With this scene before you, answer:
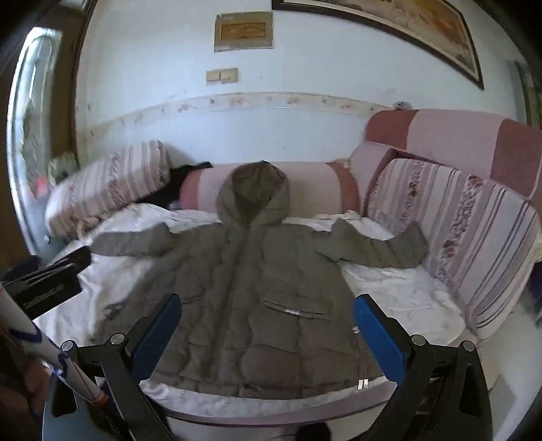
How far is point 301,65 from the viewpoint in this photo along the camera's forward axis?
82.7 centimetres

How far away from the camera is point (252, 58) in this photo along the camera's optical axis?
805 millimetres

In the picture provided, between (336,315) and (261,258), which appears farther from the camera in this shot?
(261,258)

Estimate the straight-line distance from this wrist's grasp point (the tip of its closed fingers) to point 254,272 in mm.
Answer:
383

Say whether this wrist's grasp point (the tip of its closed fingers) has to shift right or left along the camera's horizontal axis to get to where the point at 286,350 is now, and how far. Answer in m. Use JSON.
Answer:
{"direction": "right", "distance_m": 0.028}

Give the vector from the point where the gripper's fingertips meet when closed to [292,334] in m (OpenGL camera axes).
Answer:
(0.041, -0.135, -0.200)

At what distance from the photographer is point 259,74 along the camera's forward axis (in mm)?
850

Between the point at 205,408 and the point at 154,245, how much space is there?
0.484 m

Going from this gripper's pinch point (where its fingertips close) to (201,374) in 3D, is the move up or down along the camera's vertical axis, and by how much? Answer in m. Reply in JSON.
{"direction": "down", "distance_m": 0.173}

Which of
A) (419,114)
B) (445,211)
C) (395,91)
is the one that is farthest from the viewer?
(395,91)

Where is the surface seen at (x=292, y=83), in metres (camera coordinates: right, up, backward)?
(0.127, 0.783, -0.875)

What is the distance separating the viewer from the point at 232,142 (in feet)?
3.322

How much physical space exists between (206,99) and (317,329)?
1120 mm

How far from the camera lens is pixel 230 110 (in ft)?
3.065

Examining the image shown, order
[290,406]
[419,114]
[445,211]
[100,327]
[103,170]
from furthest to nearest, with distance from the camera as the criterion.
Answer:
[103,170] → [419,114] → [445,211] → [100,327] → [290,406]

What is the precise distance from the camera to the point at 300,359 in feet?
0.931

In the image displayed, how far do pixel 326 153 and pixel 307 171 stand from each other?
0.860ft

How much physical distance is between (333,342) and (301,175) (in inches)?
28.28

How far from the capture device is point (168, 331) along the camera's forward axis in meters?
0.088

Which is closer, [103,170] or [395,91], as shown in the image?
[103,170]

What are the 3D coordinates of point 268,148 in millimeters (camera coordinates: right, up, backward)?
(1, 453, -1031)

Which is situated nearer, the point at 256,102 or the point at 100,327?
the point at 100,327

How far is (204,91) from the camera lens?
878 millimetres

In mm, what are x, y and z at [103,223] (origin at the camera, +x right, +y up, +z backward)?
(-754, 53, -743)

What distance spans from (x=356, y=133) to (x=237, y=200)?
0.776 m

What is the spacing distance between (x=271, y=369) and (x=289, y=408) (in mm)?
77

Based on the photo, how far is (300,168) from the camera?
92.1cm
